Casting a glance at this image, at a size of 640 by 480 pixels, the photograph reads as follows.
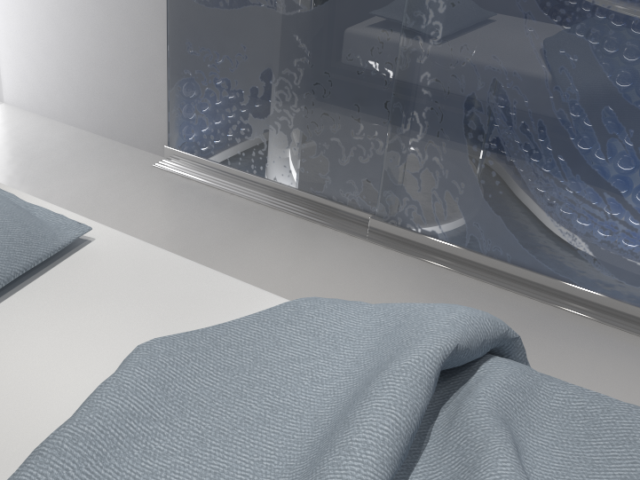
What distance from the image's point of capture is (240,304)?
1.83 meters

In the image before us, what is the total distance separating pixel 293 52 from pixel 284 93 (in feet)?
0.55

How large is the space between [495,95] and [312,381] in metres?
1.38

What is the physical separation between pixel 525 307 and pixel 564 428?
1215 mm

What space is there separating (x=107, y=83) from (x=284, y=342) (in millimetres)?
2206

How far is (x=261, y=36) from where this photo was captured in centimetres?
295

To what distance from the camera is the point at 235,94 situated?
123 inches

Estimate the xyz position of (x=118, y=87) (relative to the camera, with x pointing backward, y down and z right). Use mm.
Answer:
(-3454, -681, -899)

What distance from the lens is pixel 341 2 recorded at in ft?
8.97

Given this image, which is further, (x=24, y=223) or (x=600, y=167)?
(x=600, y=167)

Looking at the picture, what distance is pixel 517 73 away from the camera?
8.24 feet

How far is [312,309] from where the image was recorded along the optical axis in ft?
5.83

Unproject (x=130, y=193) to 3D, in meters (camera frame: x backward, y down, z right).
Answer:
(-3.16, -0.19, -0.77)

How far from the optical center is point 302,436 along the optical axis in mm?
1430

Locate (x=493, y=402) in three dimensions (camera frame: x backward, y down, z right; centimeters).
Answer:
(-149, 30, 32)

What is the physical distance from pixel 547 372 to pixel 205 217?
1377 millimetres

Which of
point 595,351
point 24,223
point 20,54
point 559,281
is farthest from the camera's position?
point 20,54

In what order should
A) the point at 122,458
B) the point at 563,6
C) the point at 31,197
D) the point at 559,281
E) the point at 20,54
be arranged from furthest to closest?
the point at 20,54 > the point at 559,281 > the point at 563,6 > the point at 31,197 > the point at 122,458

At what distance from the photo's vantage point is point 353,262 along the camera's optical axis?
2855 mm

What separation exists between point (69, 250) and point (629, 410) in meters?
1.33

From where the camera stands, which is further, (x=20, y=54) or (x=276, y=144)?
(x=20, y=54)

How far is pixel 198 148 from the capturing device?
3.33m
